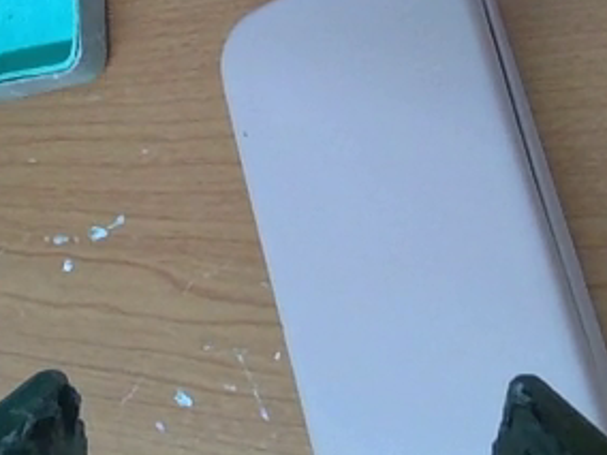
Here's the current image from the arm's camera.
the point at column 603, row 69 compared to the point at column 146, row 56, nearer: The point at column 603, row 69.
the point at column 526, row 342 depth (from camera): 7.2 inches.
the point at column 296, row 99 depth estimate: 8.1 inches.
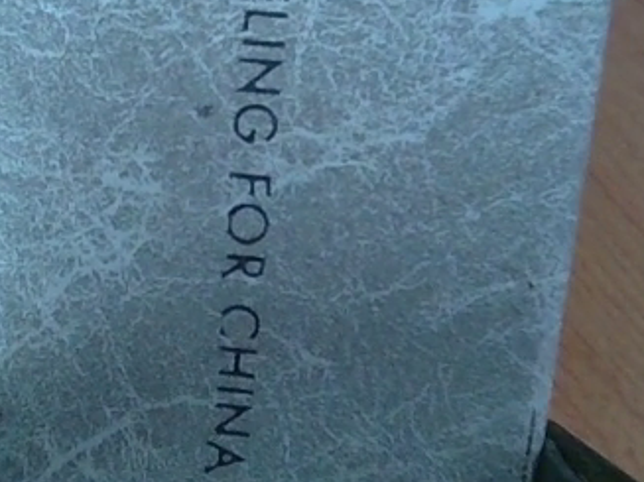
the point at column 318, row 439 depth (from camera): 3.3 inches.
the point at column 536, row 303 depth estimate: 3.3 inches.
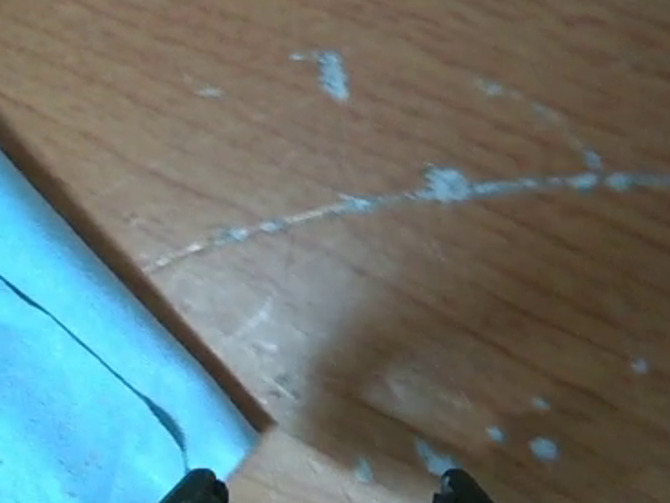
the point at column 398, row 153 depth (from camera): 3.7 inches.
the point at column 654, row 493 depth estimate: 3.7 inches.
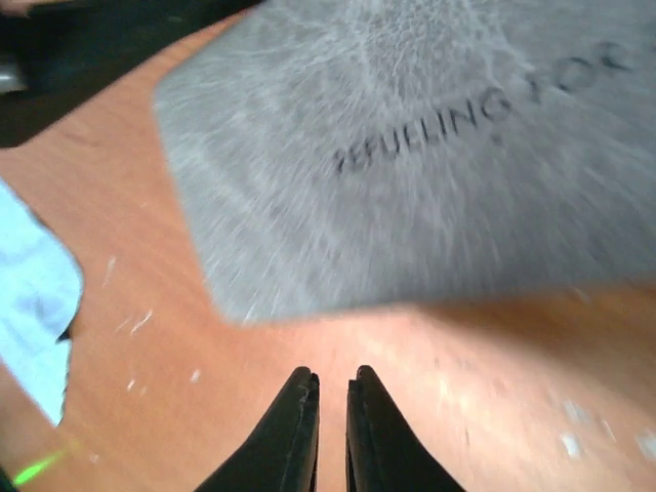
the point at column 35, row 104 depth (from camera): 3.2 inches.
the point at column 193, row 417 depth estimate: 7.0 inches.
